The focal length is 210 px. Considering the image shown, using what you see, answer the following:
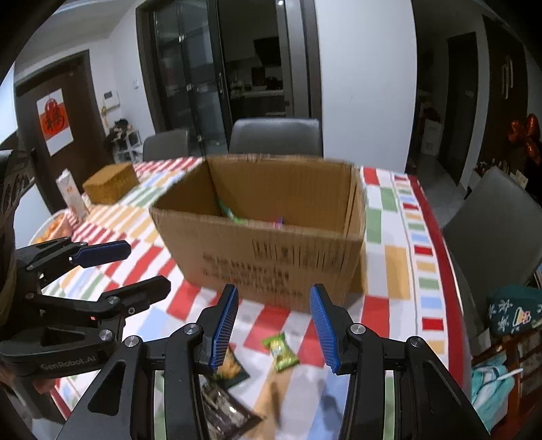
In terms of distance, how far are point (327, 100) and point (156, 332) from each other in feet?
4.49

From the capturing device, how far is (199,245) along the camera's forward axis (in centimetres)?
21.9

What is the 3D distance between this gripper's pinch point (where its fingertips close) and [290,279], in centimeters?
8.3

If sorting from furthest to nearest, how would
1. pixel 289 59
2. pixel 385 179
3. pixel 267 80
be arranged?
pixel 267 80, pixel 289 59, pixel 385 179

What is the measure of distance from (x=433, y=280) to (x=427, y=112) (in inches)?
137.47

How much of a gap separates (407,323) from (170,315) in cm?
34.3

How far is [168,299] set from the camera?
0.29 metres

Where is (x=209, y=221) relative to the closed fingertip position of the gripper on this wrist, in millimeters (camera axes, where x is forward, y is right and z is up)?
(56, -60, 48)

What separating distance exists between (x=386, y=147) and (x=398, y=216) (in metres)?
1.02

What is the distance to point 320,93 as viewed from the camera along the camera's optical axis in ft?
3.46

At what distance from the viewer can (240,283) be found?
250mm

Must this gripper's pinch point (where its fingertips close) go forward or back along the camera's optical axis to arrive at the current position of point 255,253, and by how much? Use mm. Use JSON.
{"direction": "forward", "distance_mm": 67}

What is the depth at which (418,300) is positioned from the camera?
0.25 meters

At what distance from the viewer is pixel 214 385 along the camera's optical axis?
0.591 ft

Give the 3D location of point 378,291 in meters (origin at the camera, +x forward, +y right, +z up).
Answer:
(0.274, 0.155, -0.086)

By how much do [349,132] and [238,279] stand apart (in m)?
1.28

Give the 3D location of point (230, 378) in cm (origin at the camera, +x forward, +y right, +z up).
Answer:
(19.9, -5.1, -17.1)

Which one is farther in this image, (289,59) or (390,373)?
(289,59)

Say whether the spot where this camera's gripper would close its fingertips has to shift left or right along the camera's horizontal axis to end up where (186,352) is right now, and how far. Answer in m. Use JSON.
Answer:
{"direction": "left", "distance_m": 0.033}

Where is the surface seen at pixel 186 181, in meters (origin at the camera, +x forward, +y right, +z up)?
(0.275, -0.126, 0.074)

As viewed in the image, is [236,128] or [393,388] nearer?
[393,388]

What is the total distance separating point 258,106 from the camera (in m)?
3.02

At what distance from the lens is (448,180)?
6.364 feet

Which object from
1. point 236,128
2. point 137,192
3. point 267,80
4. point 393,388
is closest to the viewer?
point 393,388

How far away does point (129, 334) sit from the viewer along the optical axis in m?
0.24

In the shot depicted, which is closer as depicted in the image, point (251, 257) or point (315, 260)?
point (315, 260)

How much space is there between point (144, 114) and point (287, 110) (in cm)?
139.9
